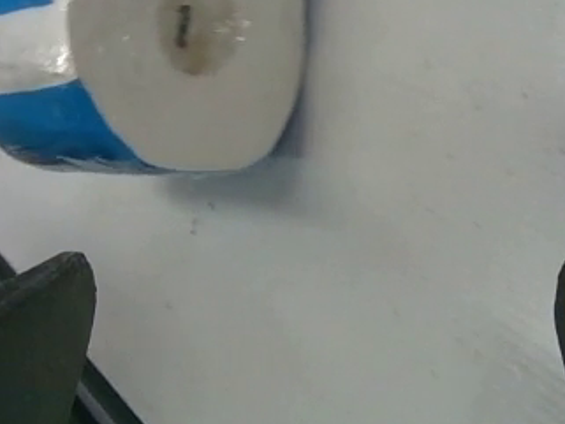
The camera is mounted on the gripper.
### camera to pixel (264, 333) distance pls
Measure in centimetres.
33.1 centimetres.

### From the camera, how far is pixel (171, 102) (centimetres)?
27.5 centimetres.

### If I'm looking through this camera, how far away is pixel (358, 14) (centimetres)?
29.6 centimetres.

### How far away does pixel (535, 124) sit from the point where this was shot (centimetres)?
23.7 centimetres.

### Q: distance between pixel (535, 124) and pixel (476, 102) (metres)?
0.024 metres.

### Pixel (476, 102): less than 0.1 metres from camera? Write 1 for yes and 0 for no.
0

